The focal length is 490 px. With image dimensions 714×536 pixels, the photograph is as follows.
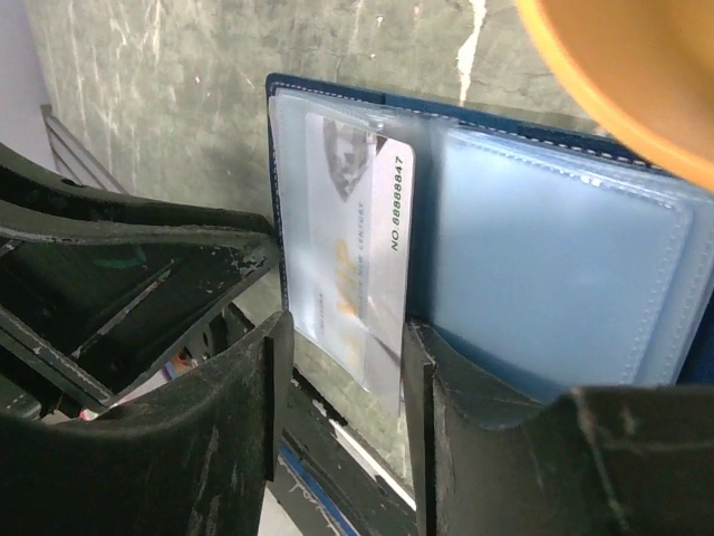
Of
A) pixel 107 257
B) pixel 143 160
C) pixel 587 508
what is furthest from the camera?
pixel 143 160

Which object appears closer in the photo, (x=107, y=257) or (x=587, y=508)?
(x=587, y=508)

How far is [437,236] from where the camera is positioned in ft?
0.435

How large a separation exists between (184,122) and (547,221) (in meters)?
0.205

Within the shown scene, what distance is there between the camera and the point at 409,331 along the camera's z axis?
12.8 cm

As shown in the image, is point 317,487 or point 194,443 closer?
point 194,443

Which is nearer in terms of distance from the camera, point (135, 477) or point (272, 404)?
point (135, 477)

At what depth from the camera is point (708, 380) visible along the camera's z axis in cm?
9.2

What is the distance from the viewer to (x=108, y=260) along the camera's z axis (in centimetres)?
16.9

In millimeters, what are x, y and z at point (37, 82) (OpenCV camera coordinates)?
(-330, -192, 500)

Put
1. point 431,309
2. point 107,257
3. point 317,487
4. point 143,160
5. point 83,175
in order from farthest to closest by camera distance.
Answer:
point 83,175
point 143,160
point 317,487
point 107,257
point 431,309

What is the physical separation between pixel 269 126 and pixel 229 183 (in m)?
0.063

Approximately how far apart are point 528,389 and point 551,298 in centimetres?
2.8

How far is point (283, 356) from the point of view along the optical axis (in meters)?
0.133

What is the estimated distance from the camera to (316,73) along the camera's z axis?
0.516 feet

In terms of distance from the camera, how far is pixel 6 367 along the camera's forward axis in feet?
0.518

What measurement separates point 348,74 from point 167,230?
0.083 meters

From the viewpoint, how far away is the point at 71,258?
16.4 cm

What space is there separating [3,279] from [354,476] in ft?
0.530

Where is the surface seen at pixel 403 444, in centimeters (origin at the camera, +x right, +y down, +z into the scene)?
(1.8, 6.9, 18.8)

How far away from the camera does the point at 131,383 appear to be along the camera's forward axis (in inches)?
6.94

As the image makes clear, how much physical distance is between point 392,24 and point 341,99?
29 mm

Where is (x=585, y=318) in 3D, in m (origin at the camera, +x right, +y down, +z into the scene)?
(0.051, 0.011, 0.106)
